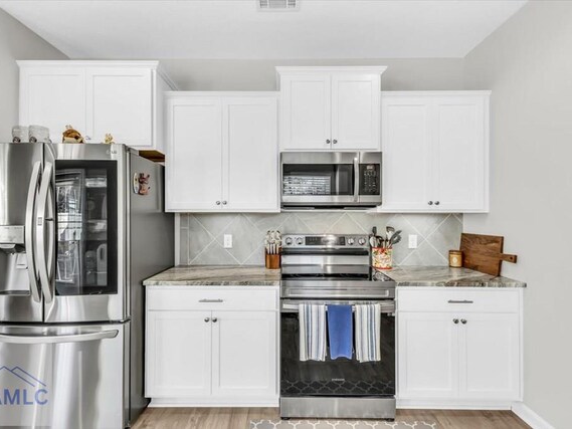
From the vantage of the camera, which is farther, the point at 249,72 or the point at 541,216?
the point at 249,72

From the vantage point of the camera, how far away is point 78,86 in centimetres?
255

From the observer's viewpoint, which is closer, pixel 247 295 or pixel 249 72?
pixel 247 295

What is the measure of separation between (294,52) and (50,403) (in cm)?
308

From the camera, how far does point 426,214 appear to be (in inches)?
122

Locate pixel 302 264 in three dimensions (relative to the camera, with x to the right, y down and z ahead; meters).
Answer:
(0.14, 0.44, 3.00)

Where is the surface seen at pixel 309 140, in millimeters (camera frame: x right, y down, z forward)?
(178, -577, 2680)

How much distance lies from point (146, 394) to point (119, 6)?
8.76 ft

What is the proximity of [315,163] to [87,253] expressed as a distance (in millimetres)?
1665

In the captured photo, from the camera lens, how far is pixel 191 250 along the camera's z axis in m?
3.08

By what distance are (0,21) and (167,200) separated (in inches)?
64.0

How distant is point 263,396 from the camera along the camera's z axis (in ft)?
7.87

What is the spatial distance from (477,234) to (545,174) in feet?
2.73

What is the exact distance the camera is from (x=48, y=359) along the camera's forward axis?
204cm

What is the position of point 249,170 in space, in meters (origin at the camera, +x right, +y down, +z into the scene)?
(-0.29, -0.35, 2.75)

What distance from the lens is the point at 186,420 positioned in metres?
2.33

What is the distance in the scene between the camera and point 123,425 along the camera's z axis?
2.09 meters

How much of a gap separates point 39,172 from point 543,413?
341 centimetres

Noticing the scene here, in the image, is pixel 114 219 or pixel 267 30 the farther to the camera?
pixel 267 30

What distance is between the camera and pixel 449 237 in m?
3.10

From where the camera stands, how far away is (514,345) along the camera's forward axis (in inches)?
93.8
